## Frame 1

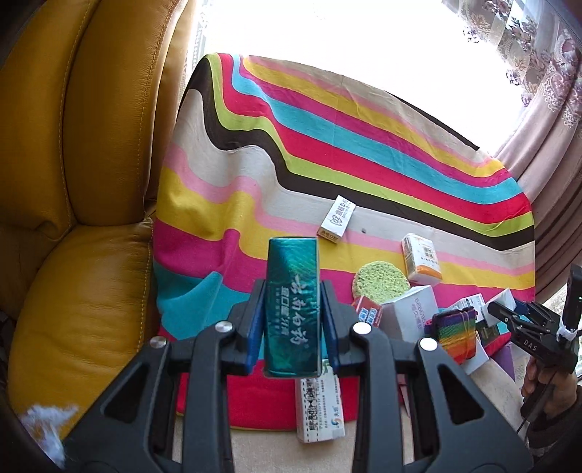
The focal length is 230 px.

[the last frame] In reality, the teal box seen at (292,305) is 2.5 centimetres wide.
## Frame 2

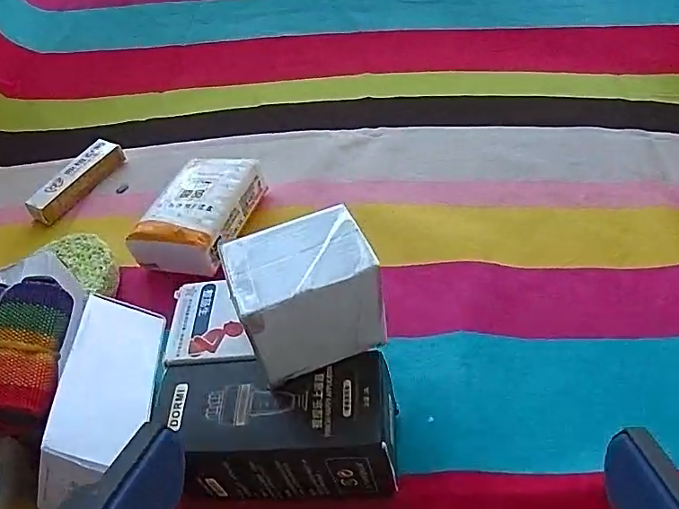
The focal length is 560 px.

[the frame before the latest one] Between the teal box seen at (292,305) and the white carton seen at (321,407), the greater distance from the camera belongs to the white carton.
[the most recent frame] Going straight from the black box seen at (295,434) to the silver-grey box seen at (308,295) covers 4.6 centimetres.
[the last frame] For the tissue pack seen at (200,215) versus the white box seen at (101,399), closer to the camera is the white box.
